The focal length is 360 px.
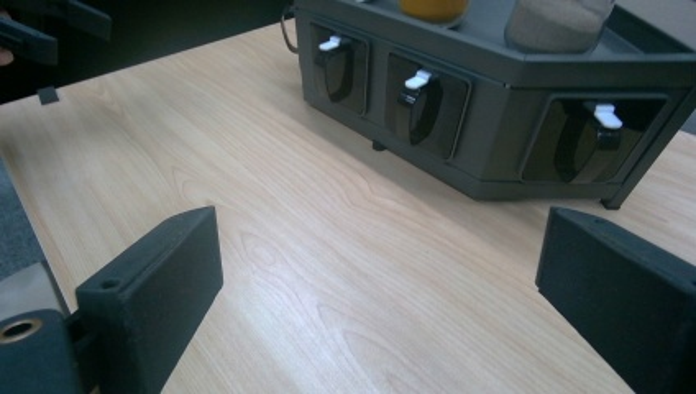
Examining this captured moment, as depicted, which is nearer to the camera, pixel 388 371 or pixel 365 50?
pixel 388 371

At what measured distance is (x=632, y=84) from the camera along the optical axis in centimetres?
24.1

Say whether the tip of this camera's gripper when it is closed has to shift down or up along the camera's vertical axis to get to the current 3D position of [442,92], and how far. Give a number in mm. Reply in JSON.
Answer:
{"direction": "up", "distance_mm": 91}

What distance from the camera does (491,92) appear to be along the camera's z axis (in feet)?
0.842

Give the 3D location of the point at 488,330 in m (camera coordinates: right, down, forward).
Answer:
(0.095, 0.090, 0.240)

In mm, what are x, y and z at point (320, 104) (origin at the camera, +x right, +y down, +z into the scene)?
(-32, -114, 437)

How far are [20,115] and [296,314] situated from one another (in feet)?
1.501

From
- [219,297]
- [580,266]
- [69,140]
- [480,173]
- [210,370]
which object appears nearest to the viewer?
[580,266]

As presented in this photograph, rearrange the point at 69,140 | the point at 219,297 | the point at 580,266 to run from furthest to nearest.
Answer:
the point at 69,140 → the point at 219,297 → the point at 580,266

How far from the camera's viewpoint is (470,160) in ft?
0.994

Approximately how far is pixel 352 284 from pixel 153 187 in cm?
21.8

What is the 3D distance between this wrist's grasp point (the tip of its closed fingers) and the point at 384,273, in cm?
17.1

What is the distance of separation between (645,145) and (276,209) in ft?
0.999

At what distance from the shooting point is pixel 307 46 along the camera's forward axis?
0.393 metres

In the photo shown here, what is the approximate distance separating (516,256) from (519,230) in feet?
0.097

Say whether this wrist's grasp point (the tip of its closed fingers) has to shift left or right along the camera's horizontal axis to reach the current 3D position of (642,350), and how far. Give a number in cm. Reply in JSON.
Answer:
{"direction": "right", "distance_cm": 4.8}

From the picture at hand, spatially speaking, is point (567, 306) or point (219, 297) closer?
point (567, 306)

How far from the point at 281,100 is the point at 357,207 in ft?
0.727

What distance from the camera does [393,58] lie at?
0.308 metres

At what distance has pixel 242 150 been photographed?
38.8 centimetres

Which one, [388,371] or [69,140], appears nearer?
[388,371]

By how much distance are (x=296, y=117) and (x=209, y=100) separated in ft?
0.418

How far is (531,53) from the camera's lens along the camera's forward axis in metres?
0.254

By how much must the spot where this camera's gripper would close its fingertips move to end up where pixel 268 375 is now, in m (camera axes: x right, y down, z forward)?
(-0.057, 0.102, 0.106)

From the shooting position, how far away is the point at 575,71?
23.4 centimetres

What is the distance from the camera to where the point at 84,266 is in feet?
0.908

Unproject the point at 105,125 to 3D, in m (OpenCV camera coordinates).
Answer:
(-0.290, -0.087, 0.427)
